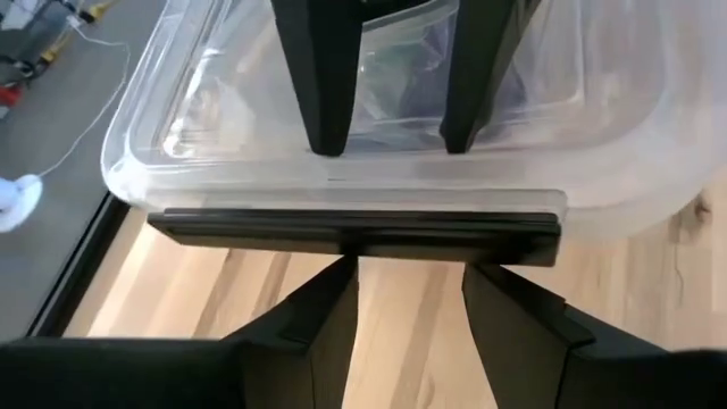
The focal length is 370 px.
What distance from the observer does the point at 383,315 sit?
0.810ft

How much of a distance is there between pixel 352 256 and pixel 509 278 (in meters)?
0.04

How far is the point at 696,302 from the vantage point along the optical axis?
0.635 ft

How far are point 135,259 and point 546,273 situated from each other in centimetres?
35.3

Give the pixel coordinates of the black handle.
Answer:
(353, 232)

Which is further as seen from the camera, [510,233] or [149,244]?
[149,244]

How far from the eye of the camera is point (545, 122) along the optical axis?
0.09 m

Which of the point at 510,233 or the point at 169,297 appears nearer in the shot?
the point at 510,233

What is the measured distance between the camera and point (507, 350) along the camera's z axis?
7.6 cm

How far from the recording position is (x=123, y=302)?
0.33 meters

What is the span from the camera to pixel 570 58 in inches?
3.87

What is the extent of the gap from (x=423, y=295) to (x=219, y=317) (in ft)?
0.53

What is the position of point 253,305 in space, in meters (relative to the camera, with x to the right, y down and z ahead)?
(-0.087, 0.075, 0.283)

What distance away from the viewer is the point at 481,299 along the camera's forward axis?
8.8 centimetres

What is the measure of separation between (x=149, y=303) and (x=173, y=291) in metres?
0.03

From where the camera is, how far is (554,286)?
0.22 meters

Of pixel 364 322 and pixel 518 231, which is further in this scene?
pixel 364 322

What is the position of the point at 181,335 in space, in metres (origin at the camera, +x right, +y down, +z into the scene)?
(-0.148, 0.102, 0.293)
